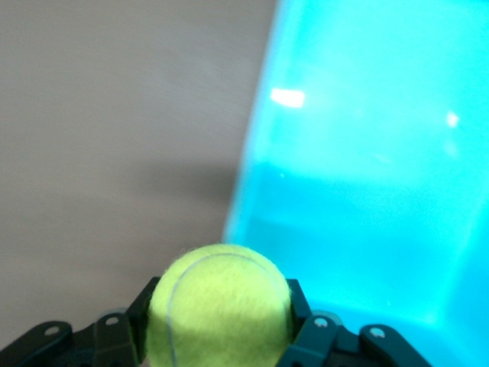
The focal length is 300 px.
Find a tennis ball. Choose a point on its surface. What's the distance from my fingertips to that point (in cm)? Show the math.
Where the fingertips would meet: at (226, 292), depth ≈ 16.4 cm
Tennis ball: at (219, 310), depth ≈ 11.8 cm
Forward = object depth − fingertip depth = 11.8 − 16.4 = -4.6 cm
Right of the fingertips ≈ 0.0 cm
Down from the fingertips ≈ -1.0 cm
Straight-line distance = √(forward² + right² + down²) = √((-4.6)² + 0.0² + (-1.0)²) = 4.7 cm
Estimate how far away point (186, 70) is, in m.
0.25
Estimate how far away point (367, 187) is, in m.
0.27
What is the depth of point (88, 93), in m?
0.26
